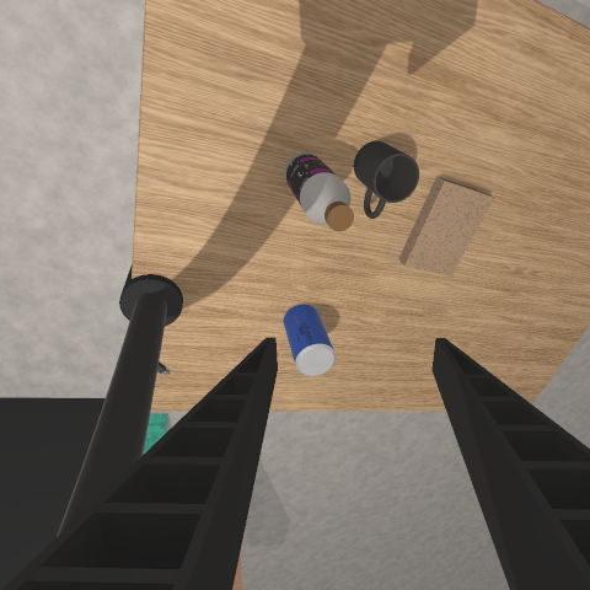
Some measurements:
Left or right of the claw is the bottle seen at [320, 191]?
Left.

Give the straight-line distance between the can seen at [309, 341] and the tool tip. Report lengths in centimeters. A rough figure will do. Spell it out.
Forty-five centimetres.

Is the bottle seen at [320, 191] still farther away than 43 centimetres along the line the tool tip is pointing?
Nope.

